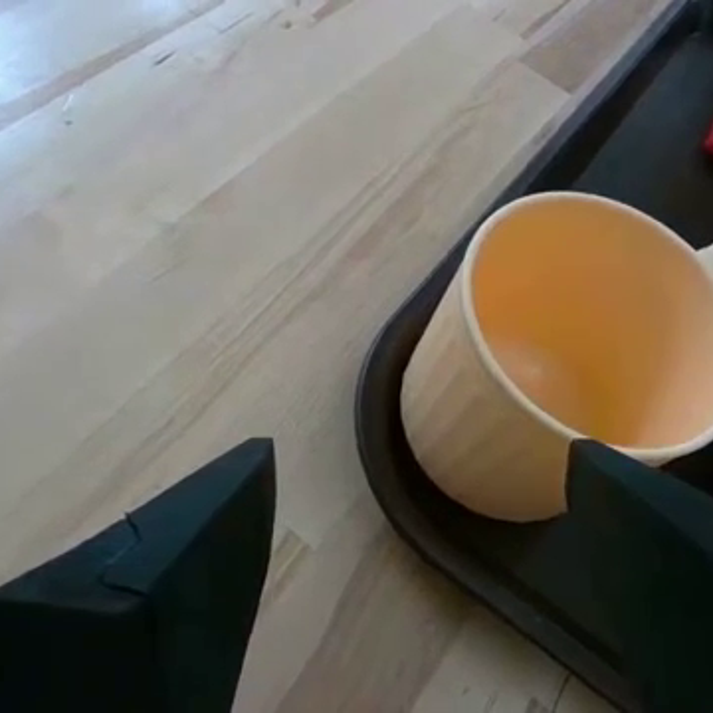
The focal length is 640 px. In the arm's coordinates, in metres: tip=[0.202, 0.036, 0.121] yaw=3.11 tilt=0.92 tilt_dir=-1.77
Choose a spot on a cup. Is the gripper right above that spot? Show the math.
Cup: at (581, 345)
Spot straight below the gripper: (321, 612)
Gap right in the image: about 0.083 m
Gap up in the image: about 0.087 m
Image right, in the arm's axes = (cos(yaw), sin(yaw)) = (cos(3.11), sin(3.11)) = (-1.000, 0.032)
Image up, in the arm's axes = (-sin(yaw), cos(yaw)) = (-0.032, -1.000)
Move = gap right * image right + gap up * image up = 0.083 * (-1.000, 0.032) + 0.087 * (-0.032, -1.000) = (-0.086, -0.084) m
Target = tip + move = (0.202, 0.036) + (-0.086, -0.084) = (0.116, -0.048) m
Length of the move = sqrt((-0.086)^2 + (-0.084)^2) = 0.120 m
Lined up (within 0.02 m)? 0.120 >= 0.02, so no
